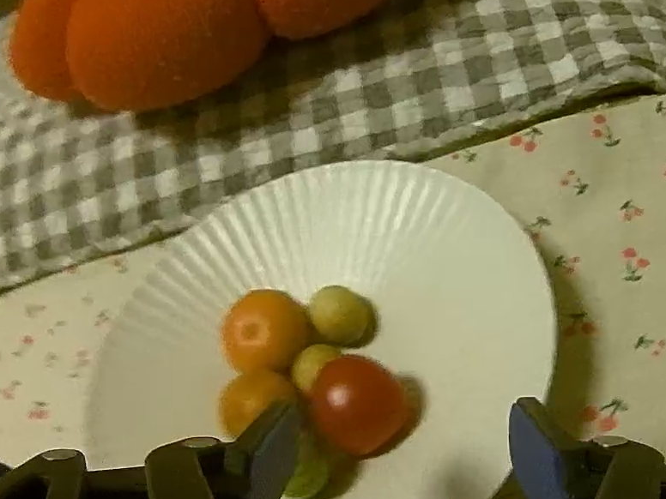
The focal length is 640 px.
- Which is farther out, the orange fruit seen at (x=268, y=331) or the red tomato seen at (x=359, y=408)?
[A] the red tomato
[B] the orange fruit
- B
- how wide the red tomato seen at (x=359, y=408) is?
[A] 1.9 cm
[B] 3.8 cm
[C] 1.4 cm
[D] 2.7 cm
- B
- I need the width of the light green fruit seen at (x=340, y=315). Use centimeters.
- 3.0 cm.
